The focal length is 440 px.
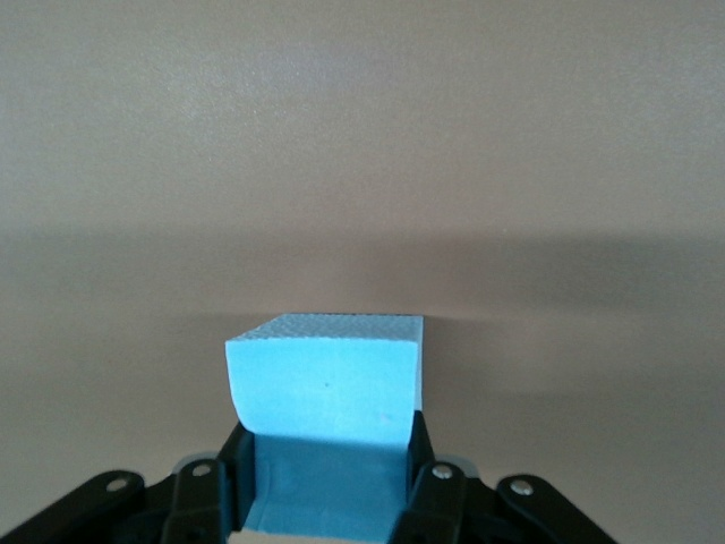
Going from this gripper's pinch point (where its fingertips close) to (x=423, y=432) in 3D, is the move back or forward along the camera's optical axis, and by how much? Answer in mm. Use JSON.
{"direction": "back", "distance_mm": 25}

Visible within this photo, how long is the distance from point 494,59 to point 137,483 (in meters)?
0.18

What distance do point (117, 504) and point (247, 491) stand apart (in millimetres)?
39

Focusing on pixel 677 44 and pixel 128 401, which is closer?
pixel 677 44

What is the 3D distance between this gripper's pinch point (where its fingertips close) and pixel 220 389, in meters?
0.07

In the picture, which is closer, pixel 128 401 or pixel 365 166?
pixel 365 166

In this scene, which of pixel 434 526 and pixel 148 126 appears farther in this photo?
pixel 148 126

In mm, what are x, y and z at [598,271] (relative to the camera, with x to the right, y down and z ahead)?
(93, -1, 173)

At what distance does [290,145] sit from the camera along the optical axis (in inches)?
6.95

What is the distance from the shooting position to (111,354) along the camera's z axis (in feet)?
0.68

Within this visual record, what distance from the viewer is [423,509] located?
0.318ft

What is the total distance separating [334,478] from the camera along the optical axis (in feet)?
0.45

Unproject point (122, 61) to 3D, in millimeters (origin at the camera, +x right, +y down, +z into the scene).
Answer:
(-99, -87, 177)

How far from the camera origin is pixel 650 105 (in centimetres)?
15.9

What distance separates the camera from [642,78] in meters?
0.16

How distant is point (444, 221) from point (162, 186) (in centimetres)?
12.0

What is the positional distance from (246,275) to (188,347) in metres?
0.04

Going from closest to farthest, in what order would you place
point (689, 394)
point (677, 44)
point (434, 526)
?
point (434, 526)
point (677, 44)
point (689, 394)

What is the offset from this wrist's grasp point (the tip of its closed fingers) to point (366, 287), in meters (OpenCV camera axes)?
(0.011, -0.054, 0.021)

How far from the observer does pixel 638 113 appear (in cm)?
16.0

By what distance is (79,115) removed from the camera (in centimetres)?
18.4

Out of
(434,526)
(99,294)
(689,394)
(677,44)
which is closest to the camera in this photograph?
(434,526)

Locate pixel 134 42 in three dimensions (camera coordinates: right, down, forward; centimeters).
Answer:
(-9.3, -9.3, 17.5)

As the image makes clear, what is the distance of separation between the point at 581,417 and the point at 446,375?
0.06m

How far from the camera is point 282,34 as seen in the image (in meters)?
0.17

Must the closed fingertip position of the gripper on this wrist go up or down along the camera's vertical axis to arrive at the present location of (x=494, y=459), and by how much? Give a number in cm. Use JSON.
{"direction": "down", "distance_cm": 2.3}

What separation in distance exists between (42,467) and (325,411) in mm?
187
